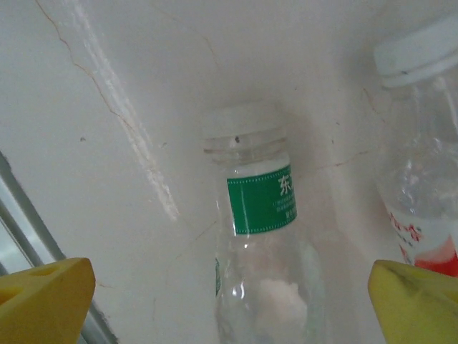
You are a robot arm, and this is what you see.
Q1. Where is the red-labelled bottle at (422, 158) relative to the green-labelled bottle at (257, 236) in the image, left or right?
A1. Right.

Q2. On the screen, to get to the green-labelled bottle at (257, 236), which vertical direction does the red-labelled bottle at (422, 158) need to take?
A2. Down.

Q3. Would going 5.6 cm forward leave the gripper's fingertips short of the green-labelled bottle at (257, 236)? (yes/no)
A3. No.

